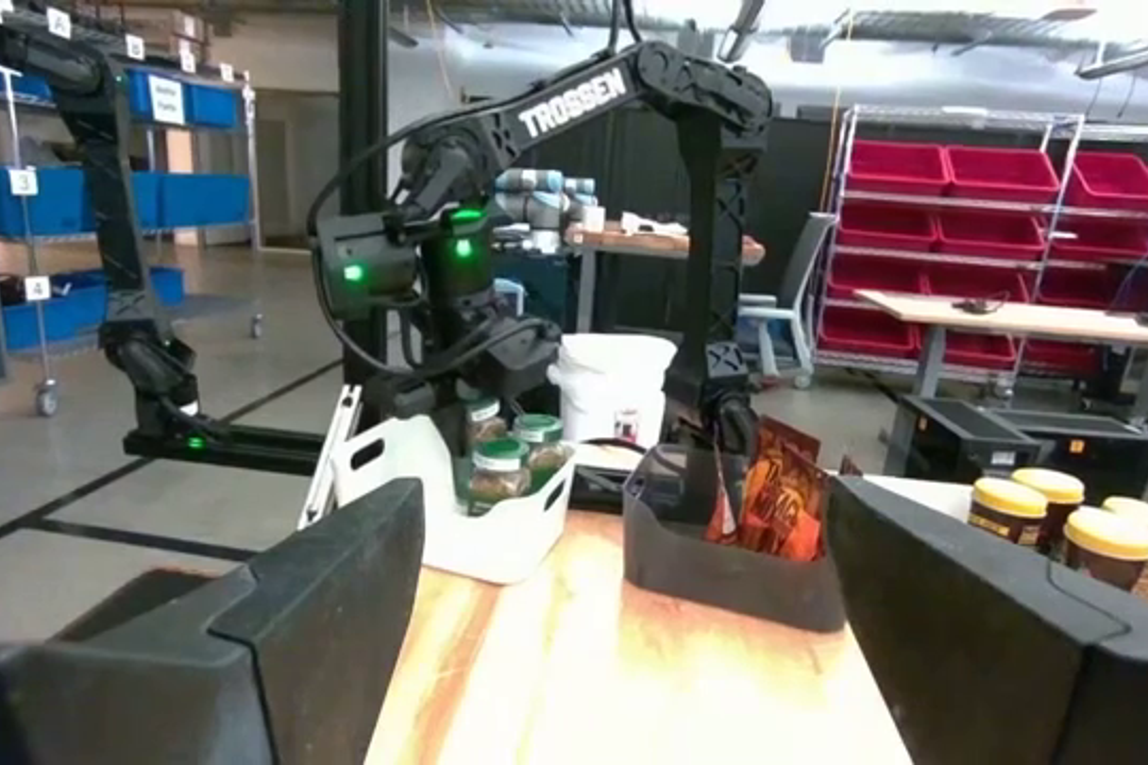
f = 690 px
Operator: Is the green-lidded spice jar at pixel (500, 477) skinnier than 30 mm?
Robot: No
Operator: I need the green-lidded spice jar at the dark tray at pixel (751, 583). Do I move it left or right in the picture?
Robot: Right
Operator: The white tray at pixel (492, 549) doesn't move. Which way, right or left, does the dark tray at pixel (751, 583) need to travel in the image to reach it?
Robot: Left
